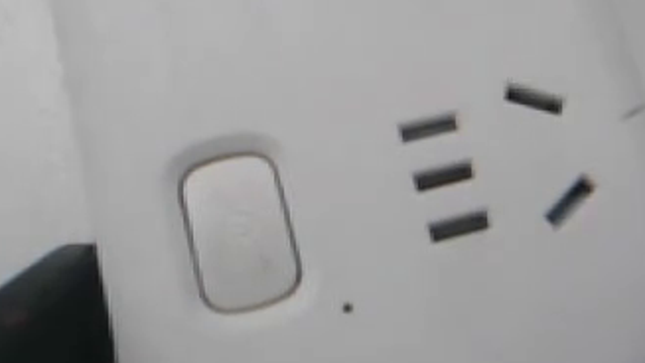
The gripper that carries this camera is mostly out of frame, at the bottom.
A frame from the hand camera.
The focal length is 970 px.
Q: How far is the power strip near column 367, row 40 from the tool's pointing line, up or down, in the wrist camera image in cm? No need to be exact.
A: 4 centimeters up
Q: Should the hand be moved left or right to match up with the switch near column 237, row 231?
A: left
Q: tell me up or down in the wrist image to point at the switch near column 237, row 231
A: up
